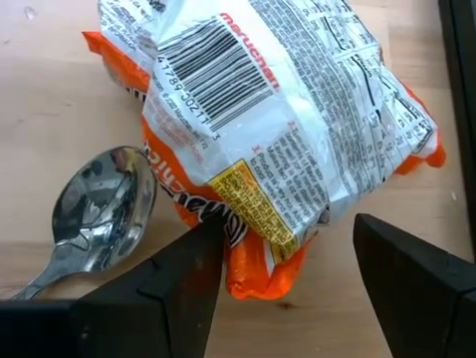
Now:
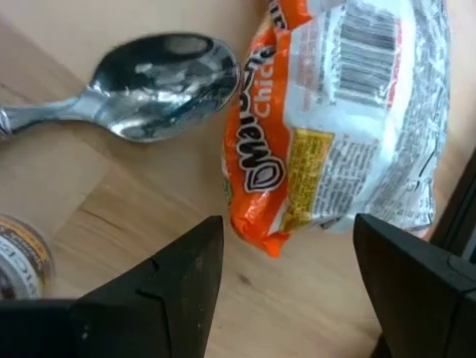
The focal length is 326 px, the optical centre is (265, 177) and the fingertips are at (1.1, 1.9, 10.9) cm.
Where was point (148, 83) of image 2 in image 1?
[81, 226]
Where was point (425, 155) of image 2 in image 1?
[358, 85]
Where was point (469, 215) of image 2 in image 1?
[470, 82]
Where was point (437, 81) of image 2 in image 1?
[311, 17]
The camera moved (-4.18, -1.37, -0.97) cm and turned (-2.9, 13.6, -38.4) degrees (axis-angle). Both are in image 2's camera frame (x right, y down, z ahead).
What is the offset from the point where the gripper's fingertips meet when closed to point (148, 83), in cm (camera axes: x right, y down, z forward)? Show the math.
Same point in image 1: (81, 226)
Lens distortion: small
Without the rotation = (81, 226) rotated by (2.9, -13.6, 38.4) degrees = (-17, 41)
Parallax in x = -17 - 148 = -165 px
Pixels from centre = -17 - 265 = -282 px
Depth = (focal length · move right - pixels from centre · move ahead) / parallax = (326 · (-4.18) - (-282) · (-0.97)) / (-165) = (-1362.68 - 273.54) / (-165) = -1636.22 / (-165) = 9.9 cm
Right of the camera = (x - centre x) · depth / focal length = (148 - 265) · 9.9 / 326 = -3.6 cm
Down from the camera = (y - centre y) · depth / focal length = (83 - 177) · 9.9 / 326 = -2.9 cm
From the fingertips = (right, down, depth) - fingertips = (-3.6, -2.9, 9.9) - (1.1, 1.9, 10.9) = (-4.7, -4.8, -1.0) cm
If I closed now, would that point be between the fingertips? no
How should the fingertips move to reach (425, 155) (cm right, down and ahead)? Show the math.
Same point in image 1: (358, 85)
Lens distortion: small
Without the rotation = (358, 85) rotated by (2.9, -13.6, 38.4) degrees = (324, 124)
Parallax in x = 324 - 425 = -101 px
Pixels from centre = 324 - 265 = 59 px
Depth = (focal length · move right - pixels from centre · move ahead) / parallax = (326 · (-4.18) - 59 · (-0.97)) / (-101) = (-1362.68 - (-57.23)) / (-101) = -1305.45 / (-101) = 12.9 cm
Right of the camera = (x - centre x) · depth / focal length = (425 - 265) · 12.9 / 326 = 6.3 cm
Down from the camera = (y - centre y) · depth / focal length = (155 - 177) · 12.9 / 326 = -0.9 cm
From the fingertips = (right, down, depth) - fingertips = (6.3, -0.9, 12.9) - (1.1, 1.9, 10.9) = (5.2, -2.8, 2.0) cm
If I closed now, would that point be between the fingertips? no
